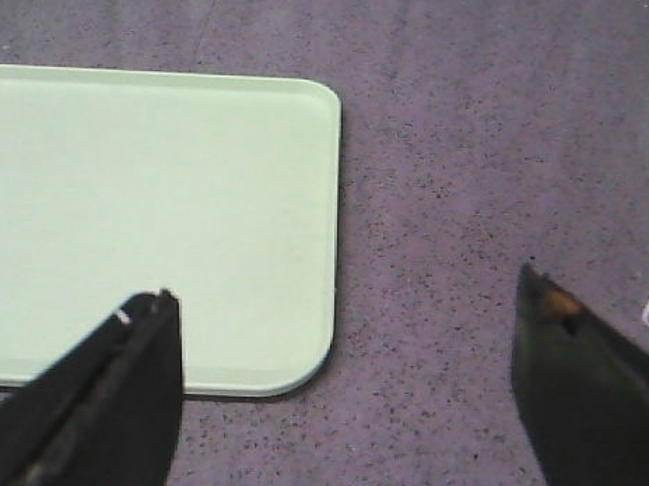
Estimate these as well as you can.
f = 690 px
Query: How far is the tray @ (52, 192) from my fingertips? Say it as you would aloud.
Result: Thirty-five centimetres.
